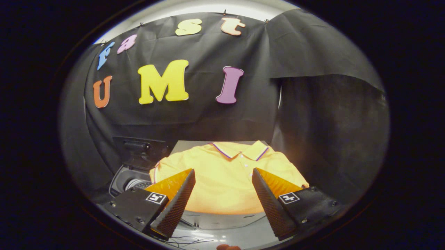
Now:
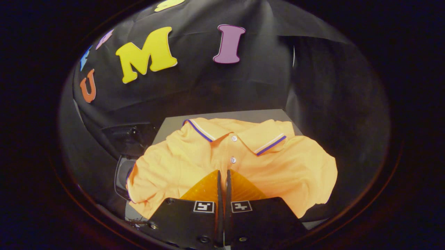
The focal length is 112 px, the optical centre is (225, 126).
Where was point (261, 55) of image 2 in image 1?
[254, 97]
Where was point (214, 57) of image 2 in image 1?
[216, 97]
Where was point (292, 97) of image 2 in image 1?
[277, 134]
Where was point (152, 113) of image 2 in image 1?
[158, 136]
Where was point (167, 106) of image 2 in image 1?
[173, 133]
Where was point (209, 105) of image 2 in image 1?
[208, 137]
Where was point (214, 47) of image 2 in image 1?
[218, 87]
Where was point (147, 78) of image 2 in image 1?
[161, 105]
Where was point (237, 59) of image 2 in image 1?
[234, 100]
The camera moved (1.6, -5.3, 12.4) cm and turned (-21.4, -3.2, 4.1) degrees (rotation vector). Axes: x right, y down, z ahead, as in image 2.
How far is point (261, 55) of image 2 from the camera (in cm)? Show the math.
Same point in image 1: (254, 97)
Lens distortion: too large to triangulate
Depth by eye ~ 44.6 cm
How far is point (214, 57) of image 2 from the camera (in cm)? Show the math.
Same point in image 1: (216, 97)
Lens distortion: too large to triangulate
Depth by eye ~ 46.5 cm
